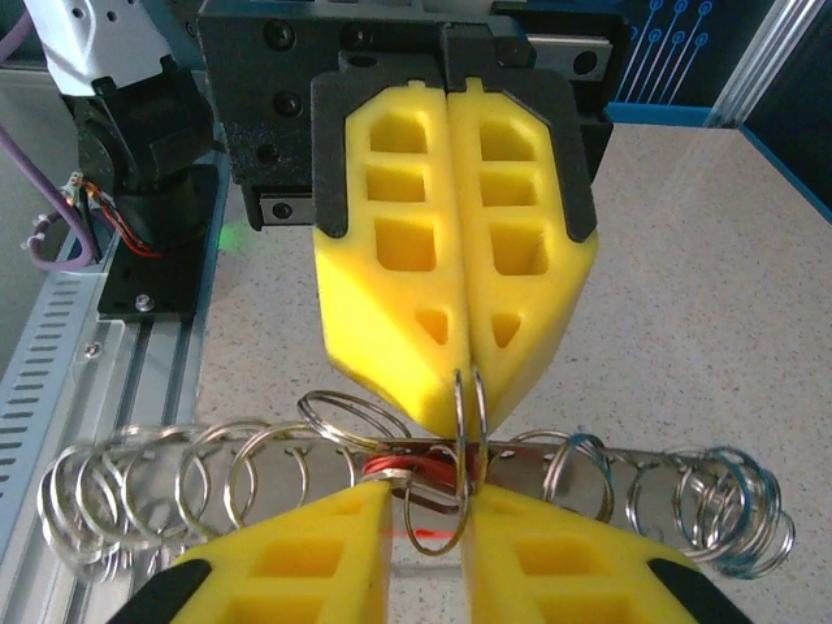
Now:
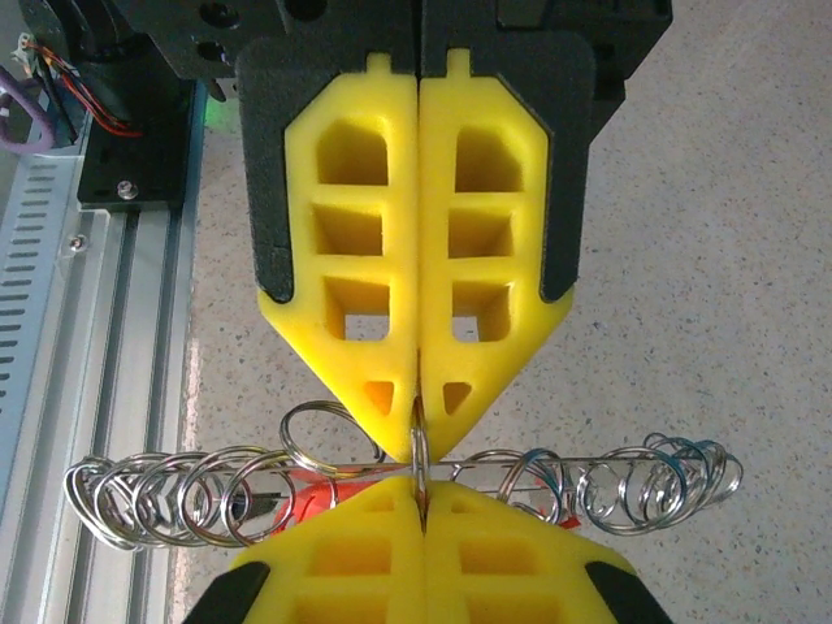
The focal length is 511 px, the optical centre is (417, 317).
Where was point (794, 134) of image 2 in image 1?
[739, 260]
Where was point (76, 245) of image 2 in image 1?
[91, 351]
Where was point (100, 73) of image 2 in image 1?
[134, 204]
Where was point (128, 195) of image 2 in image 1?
[144, 307]
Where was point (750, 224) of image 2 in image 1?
[712, 335]
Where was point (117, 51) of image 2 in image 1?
[154, 186]
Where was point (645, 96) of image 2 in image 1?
[607, 228]
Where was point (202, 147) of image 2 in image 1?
[214, 267]
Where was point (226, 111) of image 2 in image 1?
[239, 237]
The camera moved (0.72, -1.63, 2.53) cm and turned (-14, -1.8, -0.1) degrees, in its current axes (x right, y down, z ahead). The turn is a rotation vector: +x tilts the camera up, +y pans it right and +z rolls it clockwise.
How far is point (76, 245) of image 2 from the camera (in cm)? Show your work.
Match in image 1: (91, 351)
Lens distortion: small
With the camera's turn undone = (91, 351) rotated by (14, 1.8, 0.1) degrees = (109, 225)
Shift in x = 109 - 76 = 33 px
Pixels from centre = 109 - 417 = -308 px
Depth = (focal length × move right - pixels from centre × move ahead) / shift = (511 × 0.72 - (-308) × 2.53) / 33 = (367.92 - (-779.24)) / 33 = 1147.16 / 33 = 34.8 cm
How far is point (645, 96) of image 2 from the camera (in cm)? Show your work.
Match in image 1: (607, 228)
Lens distortion: small
With the camera's turn undone = (607, 228) rotated by (14, 1.8, 0.1) degrees = (642, 89)
Shift in y = 89 - 96 = -7 px, too small to triangulate
Depth by eye ≈ 47.9 cm
